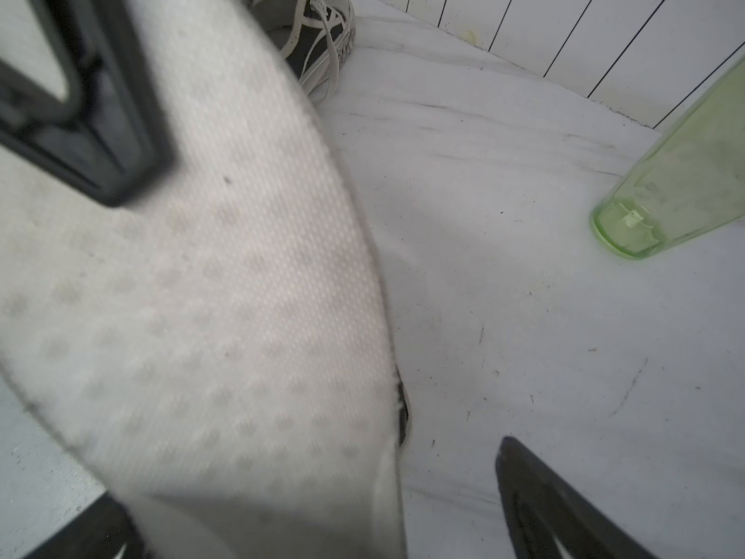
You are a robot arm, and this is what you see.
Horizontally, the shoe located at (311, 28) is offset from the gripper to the left.
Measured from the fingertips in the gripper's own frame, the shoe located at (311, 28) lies 2.9 cm to the left, 15.5 cm up and 30.9 cm forward.
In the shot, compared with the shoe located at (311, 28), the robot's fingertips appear lower.
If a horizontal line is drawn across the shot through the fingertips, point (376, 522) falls below it.
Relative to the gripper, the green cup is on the right.
